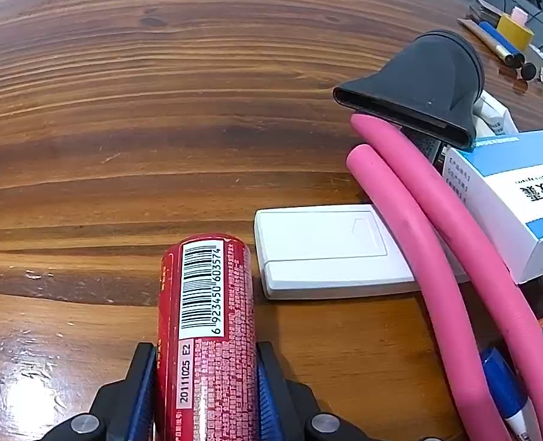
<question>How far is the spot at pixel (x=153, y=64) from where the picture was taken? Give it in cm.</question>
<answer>I'd say 23.5 centimetres.</answer>
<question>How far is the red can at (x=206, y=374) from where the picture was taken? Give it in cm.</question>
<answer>I'd say 9.1 centimetres.</answer>
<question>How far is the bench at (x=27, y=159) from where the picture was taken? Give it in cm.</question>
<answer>I'd say 16.9 centimetres.</answer>
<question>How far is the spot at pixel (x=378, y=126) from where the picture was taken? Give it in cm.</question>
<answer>I'd say 16.1 centimetres.</answer>
